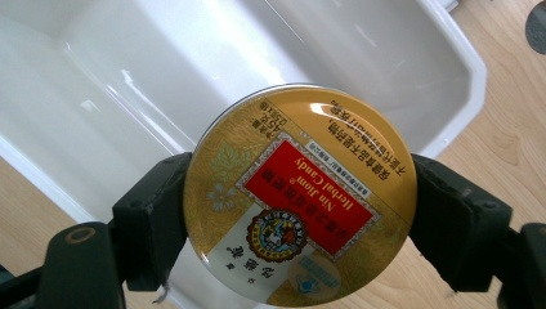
which one closer to camera, the surface at (240, 243) or the surface at (56, 215)?
(A) the surface at (56, 215)
(B) the surface at (240, 243)
(B)
Ranking the round gold candy tin @ (299, 196) and the surface at (528, 53) by distance from the camera, which comes out farther?
(A) the surface at (528, 53)
(B) the round gold candy tin @ (299, 196)
(A)
Estimate the camera's range to the surface at (524, 34).
(A) 25 cm
(B) 12 cm
(C) 3 cm
(D) 6 cm
(A)
